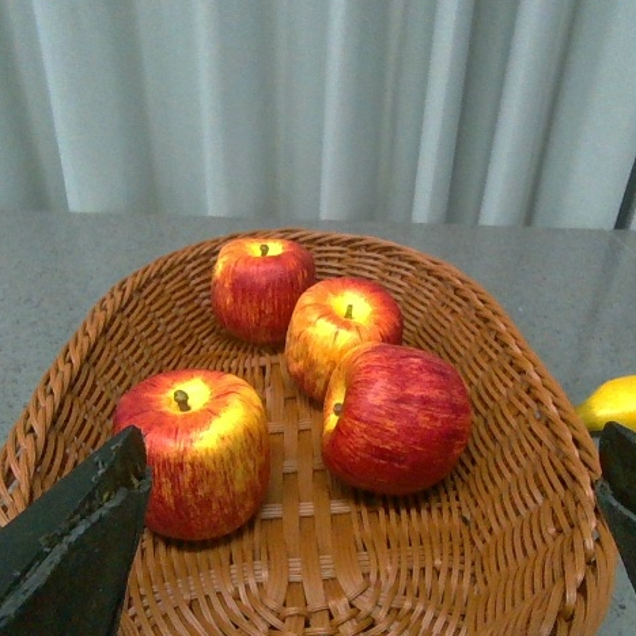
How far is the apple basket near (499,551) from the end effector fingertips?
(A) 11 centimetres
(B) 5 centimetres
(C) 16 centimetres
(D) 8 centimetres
(C) 16 centimetres
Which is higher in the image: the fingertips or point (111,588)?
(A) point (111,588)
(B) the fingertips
(B) the fingertips
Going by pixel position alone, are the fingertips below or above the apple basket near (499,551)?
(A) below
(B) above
(B) above
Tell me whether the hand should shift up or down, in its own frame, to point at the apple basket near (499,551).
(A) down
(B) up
(A) down
